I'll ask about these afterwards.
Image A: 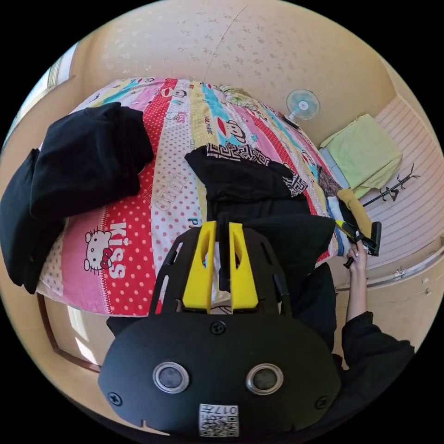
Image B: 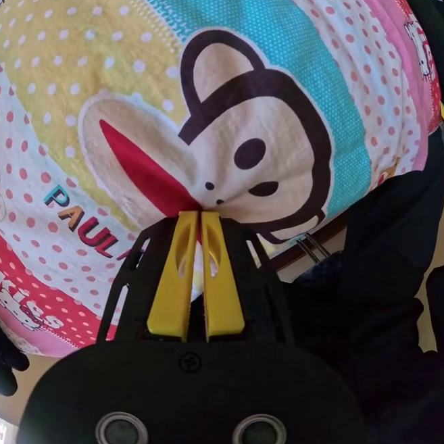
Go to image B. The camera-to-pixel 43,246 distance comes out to 12cm.
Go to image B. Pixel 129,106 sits 10cm from the camera.
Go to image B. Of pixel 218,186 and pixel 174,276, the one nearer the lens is pixel 174,276.
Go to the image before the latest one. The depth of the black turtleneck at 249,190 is 39cm.
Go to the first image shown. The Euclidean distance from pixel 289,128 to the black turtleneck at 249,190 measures 126cm.
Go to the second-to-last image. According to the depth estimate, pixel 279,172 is 52cm from the camera.
